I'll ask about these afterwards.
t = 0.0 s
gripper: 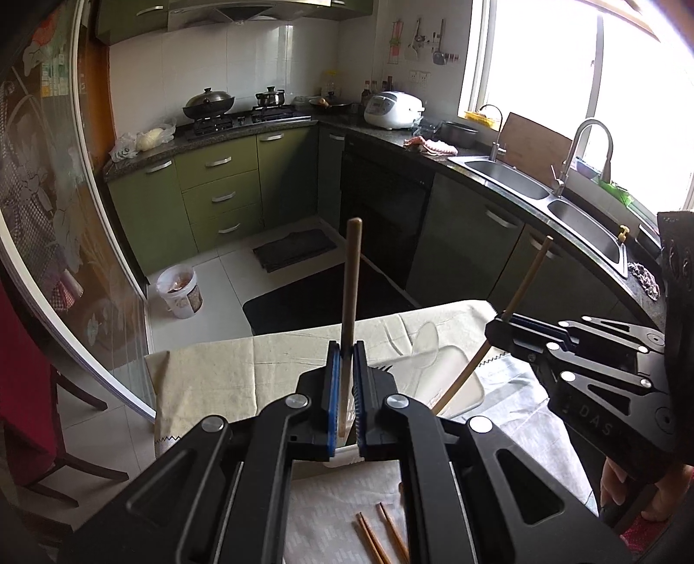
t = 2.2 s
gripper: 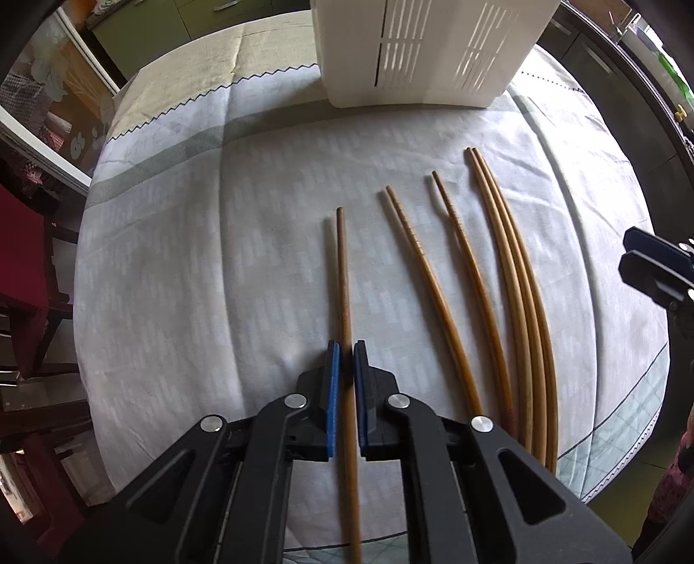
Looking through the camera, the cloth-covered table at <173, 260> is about 136 mm away.
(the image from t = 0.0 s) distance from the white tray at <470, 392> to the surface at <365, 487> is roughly 182 mm
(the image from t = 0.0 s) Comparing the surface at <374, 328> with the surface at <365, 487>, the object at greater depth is the surface at <374, 328>.
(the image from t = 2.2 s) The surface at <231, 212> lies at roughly 140 mm from the camera.
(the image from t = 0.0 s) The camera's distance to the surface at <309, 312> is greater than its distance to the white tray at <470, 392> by 1156 mm.
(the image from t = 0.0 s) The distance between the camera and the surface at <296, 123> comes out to 1325 mm.
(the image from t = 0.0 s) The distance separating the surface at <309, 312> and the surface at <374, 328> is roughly 954 mm.
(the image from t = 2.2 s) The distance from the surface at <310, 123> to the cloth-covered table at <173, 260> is 122 mm.
